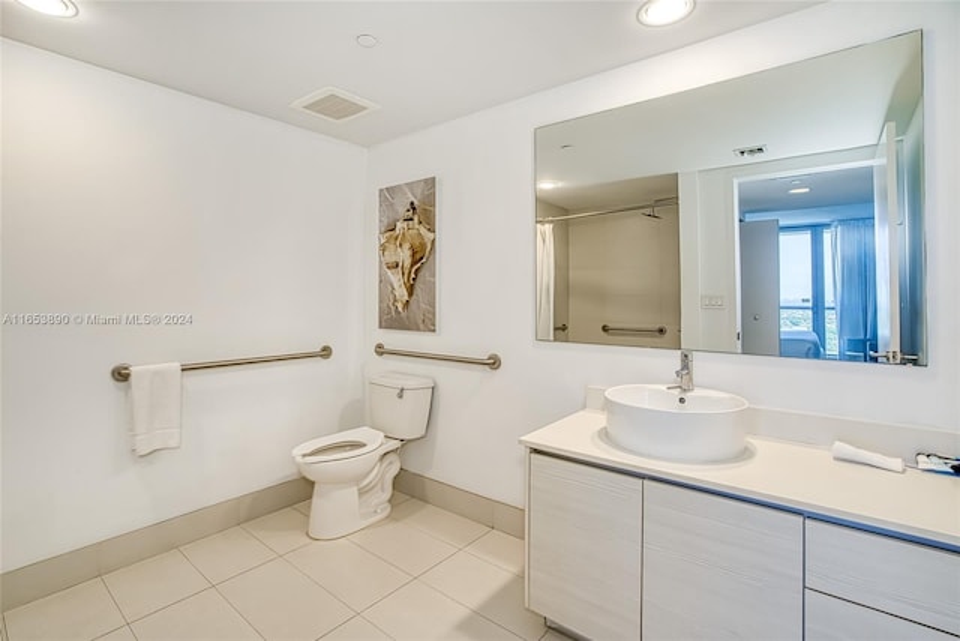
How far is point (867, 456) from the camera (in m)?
1.346
